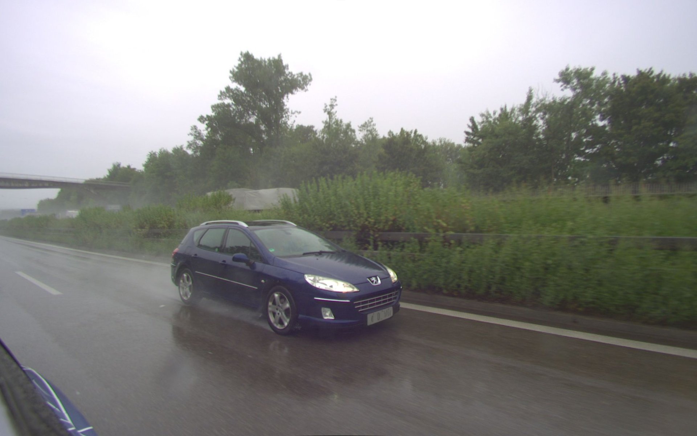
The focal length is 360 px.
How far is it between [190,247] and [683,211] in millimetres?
8273

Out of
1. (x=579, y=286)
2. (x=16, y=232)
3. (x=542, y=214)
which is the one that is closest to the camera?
(x=579, y=286)

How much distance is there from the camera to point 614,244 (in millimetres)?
5329

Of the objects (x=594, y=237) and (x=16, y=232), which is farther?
(x=16, y=232)

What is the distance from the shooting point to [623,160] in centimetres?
2207

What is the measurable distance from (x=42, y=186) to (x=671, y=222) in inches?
4064

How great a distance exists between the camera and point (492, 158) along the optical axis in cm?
2781

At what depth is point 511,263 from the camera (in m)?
6.05

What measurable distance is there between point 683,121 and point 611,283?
22967mm

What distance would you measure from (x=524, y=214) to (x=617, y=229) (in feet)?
5.05

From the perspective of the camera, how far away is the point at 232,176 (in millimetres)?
65290

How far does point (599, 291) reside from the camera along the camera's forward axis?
515 cm

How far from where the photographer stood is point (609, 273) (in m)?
5.13

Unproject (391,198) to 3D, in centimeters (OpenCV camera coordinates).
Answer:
(112, -40, 835)

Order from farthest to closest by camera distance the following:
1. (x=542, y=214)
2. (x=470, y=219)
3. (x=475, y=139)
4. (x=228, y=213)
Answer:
(x=475, y=139) → (x=228, y=213) → (x=470, y=219) → (x=542, y=214)

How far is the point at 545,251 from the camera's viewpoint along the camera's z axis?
226 inches

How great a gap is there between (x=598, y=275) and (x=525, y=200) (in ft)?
6.83

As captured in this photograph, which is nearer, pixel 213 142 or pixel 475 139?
pixel 475 139

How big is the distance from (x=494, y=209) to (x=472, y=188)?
970 millimetres

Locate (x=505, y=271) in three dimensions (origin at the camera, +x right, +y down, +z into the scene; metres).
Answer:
(2.70, 0.87, 6.00)

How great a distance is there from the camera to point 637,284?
488cm

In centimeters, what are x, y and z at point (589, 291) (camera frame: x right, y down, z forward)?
(357, 105, 525)

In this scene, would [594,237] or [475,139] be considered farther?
[475,139]
